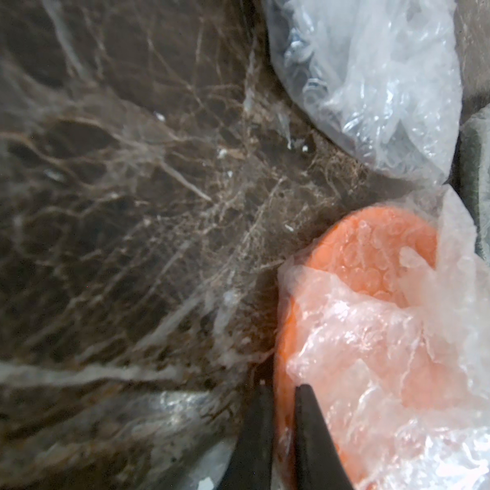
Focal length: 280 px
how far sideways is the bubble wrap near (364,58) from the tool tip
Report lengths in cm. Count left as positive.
-2.9
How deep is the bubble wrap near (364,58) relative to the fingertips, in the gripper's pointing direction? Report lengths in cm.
4.8
